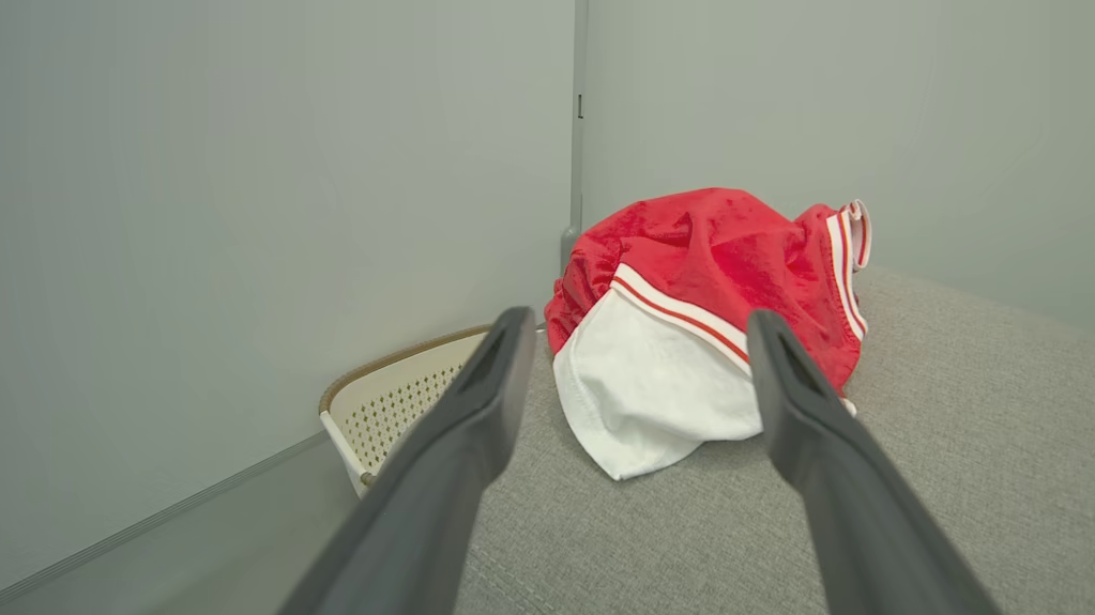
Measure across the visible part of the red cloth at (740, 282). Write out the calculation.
Actual size ≈ 18.1 cm
Edge pixels: (569, 261), (851, 296)
Apparent size = sqrt((851 - 569)^2 + (296 - 261)^2) = 284 px
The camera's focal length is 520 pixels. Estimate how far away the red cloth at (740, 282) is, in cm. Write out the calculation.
Depth = focal length * actual size / apparent size = 520 * 18.1 / 284 = 33.1 cm
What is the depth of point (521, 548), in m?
0.250
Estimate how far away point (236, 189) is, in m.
0.486
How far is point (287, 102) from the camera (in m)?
0.495
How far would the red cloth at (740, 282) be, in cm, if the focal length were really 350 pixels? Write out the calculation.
Depth = focal length * actual size / apparent size = 350 * 18.1 / 284 = 22.3 cm
